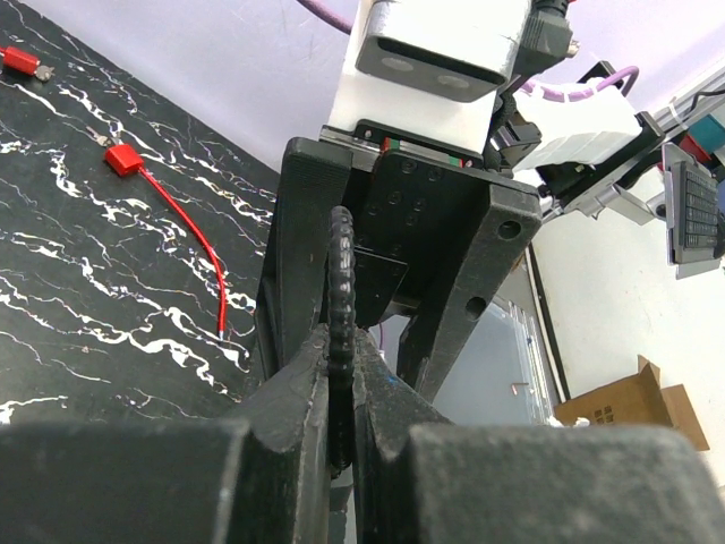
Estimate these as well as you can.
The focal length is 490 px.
Which of these two is further from the camera: the spot at (299, 317), the spot at (212, 45)? Reply in plain English. Answer: Looks like the spot at (212, 45).
How far is the spot at (122, 343) from where the picture was taken? Reply in plain English. Answer: Around 473 millimeters.
Quick check: how far is the spot at (299, 317) from the spot at (79, 210)? Reply in plain English. Answer: Roughly 452 millimeters in a straight line.
